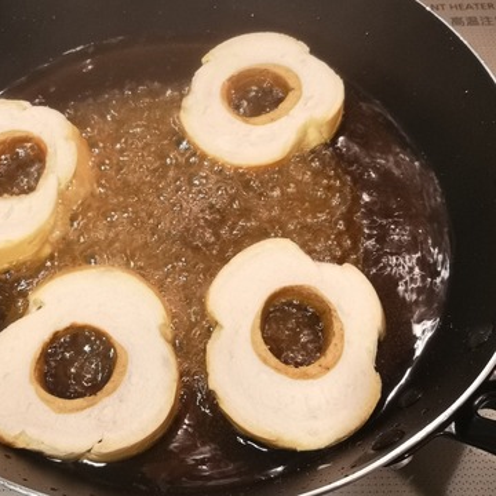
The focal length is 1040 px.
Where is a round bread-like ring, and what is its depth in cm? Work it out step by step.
Pixel: (276, 382)
Opposite edges: (267, 241), (317, 448)
Span in the image = √((317 − 267)² + (448 − 241)²) = 213 px
Physical span ≈ 8.0 cm
Depth = focal length × physical span / span in the image = 1040 × 8.0 / 213 = 39.1 cm
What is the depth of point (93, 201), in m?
0.454
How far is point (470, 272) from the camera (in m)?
0.426
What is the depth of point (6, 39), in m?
0.493
